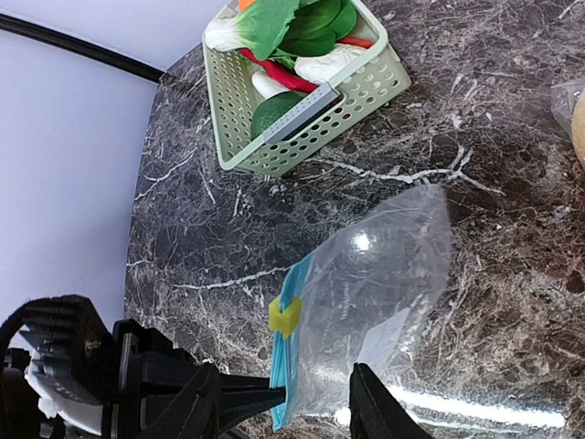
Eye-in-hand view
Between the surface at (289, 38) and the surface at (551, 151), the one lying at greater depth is the surface at (289, 38).
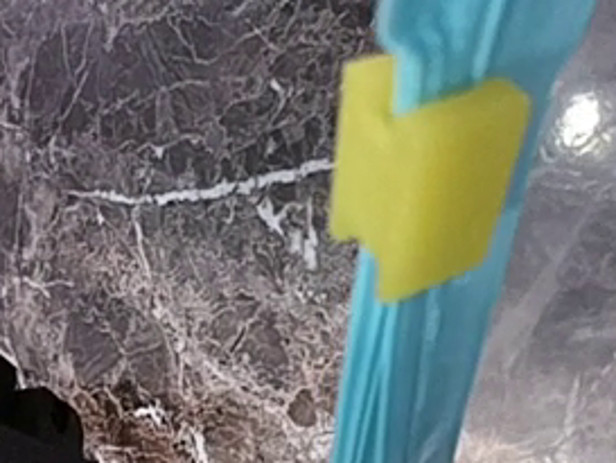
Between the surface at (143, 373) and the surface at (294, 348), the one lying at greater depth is the surface at (143, 373).
